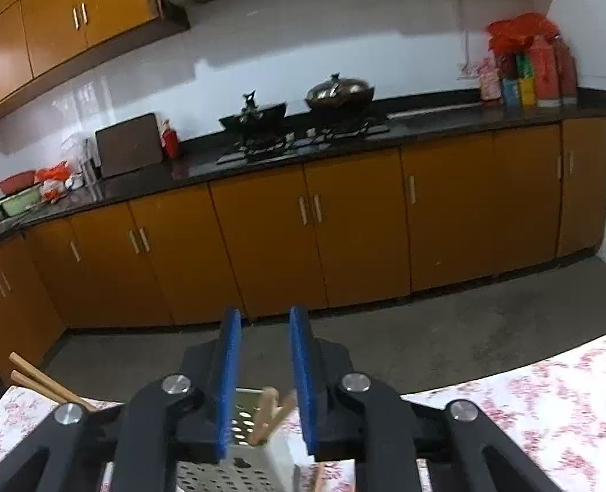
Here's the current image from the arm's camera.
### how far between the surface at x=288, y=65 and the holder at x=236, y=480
1.79 m

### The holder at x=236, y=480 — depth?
0.28 m

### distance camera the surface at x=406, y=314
1.52 m

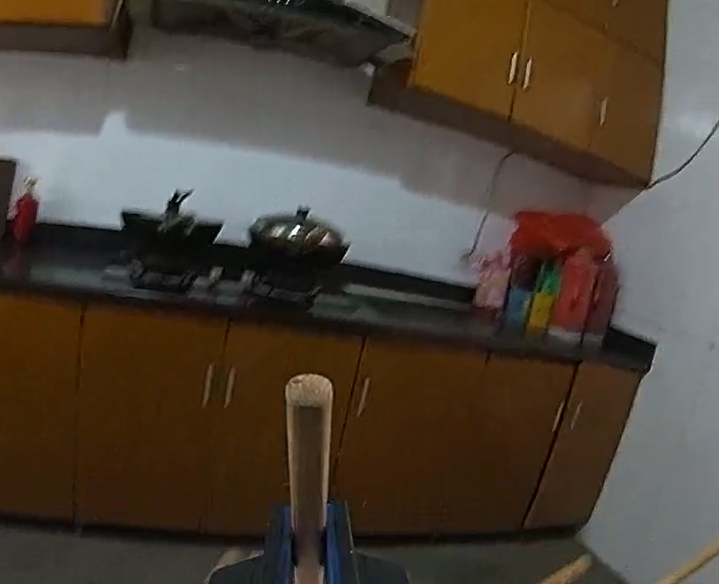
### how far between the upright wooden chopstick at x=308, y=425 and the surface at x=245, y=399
1.40 m

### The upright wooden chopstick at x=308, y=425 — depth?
0.10 m

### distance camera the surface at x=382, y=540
1.75 m

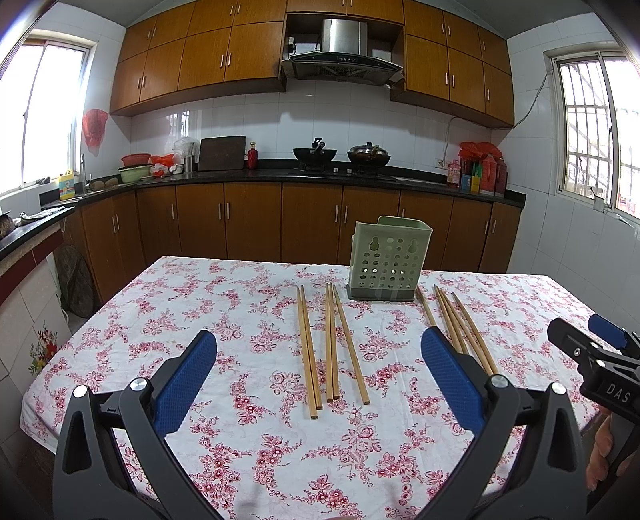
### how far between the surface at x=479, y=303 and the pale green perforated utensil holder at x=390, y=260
0.24 m

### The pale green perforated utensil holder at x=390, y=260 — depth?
0.41 m

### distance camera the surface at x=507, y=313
0.40 m

